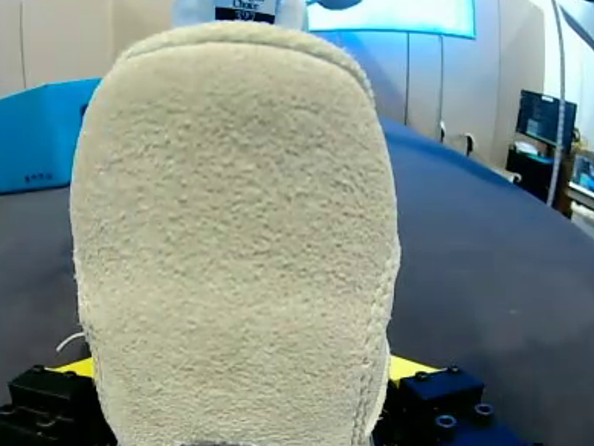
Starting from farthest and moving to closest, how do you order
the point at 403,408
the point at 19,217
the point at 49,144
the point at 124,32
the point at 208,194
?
1. the point at 124,32
2. the point at 49,144
3. the point at 19,217
4. the point at 403,408
5. the point at 208,194

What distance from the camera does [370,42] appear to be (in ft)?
6.350

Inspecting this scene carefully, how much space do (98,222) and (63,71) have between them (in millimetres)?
2773

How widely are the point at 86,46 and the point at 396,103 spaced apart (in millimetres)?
2441

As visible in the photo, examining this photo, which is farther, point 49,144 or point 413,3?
point 413,3

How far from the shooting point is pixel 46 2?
145.5 centimetres

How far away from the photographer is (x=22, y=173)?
12.55 inches

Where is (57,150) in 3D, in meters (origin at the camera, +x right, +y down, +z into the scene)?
(-0.302, -0.097, 0.323)

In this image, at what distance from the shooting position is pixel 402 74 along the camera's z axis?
6.567ft

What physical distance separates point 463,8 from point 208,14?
1.789 metres

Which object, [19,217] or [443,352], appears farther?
[19,217]

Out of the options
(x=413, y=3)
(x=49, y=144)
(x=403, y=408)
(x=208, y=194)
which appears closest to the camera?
(x=208, y=194)

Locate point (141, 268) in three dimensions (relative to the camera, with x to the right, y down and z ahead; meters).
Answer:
(-0.024, 0.007, 0.046)

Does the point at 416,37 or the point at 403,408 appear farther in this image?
the point at 416,37

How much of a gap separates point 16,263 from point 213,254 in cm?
24.9

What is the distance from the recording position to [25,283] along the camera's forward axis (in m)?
0.163

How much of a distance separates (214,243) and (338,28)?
6.818 ft

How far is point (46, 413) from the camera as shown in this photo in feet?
0.154

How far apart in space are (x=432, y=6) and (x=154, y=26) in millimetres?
2018

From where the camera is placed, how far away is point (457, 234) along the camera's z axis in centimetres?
25.9

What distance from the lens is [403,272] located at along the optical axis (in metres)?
0.205

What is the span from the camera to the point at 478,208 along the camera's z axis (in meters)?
0.317

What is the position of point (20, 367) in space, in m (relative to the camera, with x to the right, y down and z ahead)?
(-0.134, 0.073, 0.104)
